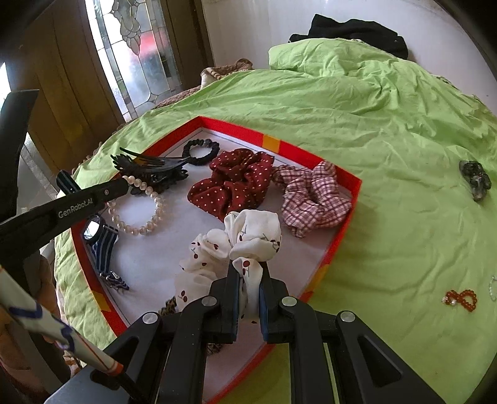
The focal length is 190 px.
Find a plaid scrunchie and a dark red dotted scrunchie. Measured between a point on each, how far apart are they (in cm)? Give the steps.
Plaid scrunchie: pixel (314, 199), depth ~ 17.7 cm
Dark red dotted scrunchie: pixel (233, 183), depth ~ 17.4 cm
Gap in the image plane ~ 7.9 cm
Depth gap = 17.7 - 17.4 = 0.3 cm
Distance = sqrt(gap in the image plane**2 + depth gap**2) = sqrt(7.9**2 + 0.3**2) = 7.9 cm
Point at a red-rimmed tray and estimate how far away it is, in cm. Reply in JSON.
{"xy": [354, 199], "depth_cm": 17.1}
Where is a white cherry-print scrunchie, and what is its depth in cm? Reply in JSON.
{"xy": [242, 242], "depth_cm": 10.9}
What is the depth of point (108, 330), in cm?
12.4
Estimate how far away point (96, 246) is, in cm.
17.5
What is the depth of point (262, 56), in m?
0.737
